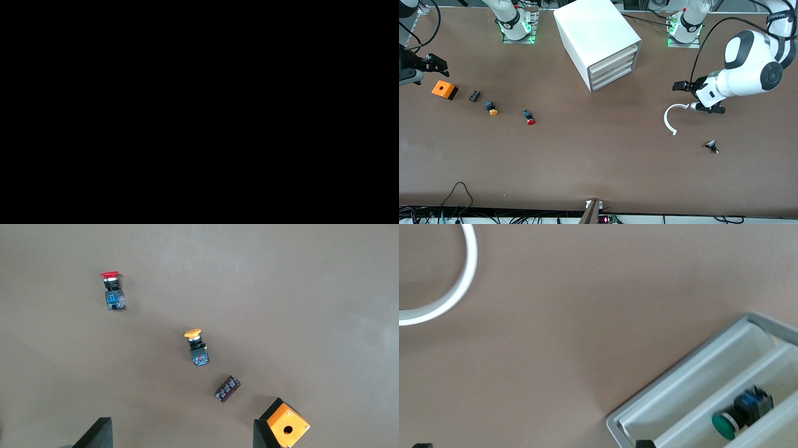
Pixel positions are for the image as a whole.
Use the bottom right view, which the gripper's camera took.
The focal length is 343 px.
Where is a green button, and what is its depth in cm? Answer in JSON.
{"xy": [738, 412], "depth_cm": 45.2}
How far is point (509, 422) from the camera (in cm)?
47.9
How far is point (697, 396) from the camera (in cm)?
51.8
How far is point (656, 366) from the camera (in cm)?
51.3
